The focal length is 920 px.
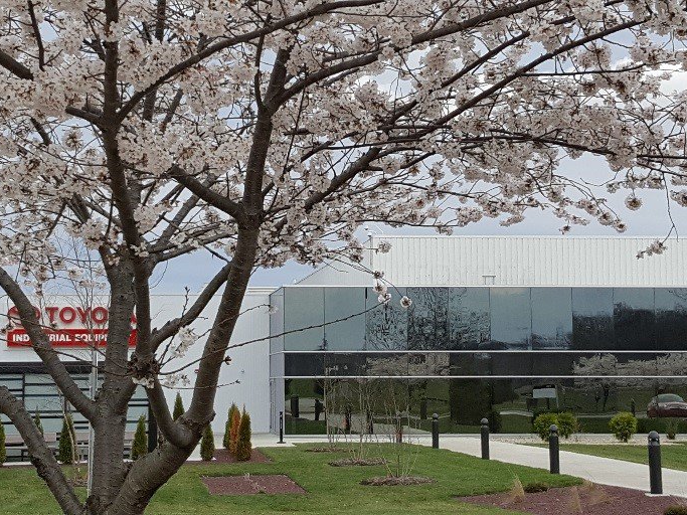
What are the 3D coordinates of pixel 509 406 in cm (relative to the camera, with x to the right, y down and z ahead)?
(486, 438, 2695)

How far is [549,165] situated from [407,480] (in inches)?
419

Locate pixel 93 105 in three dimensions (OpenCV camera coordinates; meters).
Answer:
(-0.97, -0.59, 3.54)

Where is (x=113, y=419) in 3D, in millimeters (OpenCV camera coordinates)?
(-1056, 744, 4179)

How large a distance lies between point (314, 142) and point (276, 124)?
830mm

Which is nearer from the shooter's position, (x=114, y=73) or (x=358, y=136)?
(x=114, y=73)

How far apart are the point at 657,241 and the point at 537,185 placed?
1.26 meters

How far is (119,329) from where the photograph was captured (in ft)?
14.8

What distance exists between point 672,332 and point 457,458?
11424 mm

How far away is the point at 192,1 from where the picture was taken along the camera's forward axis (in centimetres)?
386

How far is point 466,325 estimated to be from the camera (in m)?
27.2

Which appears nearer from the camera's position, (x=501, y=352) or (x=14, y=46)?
(x=14, y=46)

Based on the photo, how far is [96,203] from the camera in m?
5.15

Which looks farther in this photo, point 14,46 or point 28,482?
point 28,482

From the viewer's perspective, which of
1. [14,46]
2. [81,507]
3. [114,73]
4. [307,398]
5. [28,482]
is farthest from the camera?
[307,398]

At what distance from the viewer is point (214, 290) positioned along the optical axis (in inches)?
164

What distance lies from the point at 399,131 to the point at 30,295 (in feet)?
25.3

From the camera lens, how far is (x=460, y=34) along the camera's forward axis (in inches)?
151

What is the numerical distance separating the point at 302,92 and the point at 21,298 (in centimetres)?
156

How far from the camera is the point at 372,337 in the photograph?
87.7 ft

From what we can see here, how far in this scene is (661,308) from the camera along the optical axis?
90.1ft

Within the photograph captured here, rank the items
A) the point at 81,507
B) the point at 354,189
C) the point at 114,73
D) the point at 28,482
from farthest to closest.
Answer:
1. the point at 28,482
2. the point at 354,189
3. the point at 81,507
4. the point at 114,73

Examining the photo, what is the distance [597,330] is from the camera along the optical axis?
90.0 ft
